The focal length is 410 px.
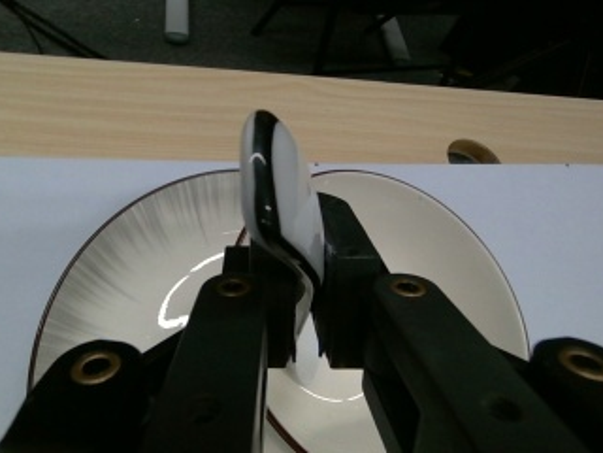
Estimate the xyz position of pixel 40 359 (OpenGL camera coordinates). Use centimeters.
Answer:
(-9.6, -4.9, -14.3)

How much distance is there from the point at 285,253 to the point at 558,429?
48 millimetres

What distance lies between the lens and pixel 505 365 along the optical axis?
59 mm

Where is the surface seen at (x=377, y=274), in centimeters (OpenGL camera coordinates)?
(1.5, -1.0, -8.5)

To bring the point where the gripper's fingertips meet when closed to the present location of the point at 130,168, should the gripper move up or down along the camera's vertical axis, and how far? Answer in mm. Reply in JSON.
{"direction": "up", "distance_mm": 35}

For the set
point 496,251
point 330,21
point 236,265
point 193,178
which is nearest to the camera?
point 236,265

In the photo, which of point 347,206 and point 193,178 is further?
point 193,178

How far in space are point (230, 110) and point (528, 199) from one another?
0.727ft

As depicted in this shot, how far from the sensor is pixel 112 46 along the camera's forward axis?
1.109 m

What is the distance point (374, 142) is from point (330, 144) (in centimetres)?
3.7

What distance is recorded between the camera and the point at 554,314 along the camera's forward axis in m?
0.260

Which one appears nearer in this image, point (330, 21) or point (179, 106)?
point (179, 106)

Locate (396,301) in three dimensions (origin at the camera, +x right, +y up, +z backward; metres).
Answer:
(0.017, -0.013, -0.074)

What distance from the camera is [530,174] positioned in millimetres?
313

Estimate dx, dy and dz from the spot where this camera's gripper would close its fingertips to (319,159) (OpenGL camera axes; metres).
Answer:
(0.011, 0.050, -0.186)

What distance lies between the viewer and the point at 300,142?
0.301 meters

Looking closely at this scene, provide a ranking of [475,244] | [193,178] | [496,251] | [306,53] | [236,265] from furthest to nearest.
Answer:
[306,53] → [496,251] → [193,178] → [475,244] → [236,265]

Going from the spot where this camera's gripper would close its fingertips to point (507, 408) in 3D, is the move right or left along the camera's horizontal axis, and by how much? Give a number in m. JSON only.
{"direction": "right", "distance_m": 0.025}

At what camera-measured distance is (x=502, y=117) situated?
384mm

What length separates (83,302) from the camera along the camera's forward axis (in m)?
0.164

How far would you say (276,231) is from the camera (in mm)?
75

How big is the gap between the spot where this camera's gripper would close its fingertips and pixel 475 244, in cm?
9.5

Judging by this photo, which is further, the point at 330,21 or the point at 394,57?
the point at 394,57

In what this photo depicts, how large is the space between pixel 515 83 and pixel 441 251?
1.412 m

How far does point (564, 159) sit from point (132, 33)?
1.174 m

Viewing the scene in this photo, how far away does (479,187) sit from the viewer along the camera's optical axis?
0.294 meters
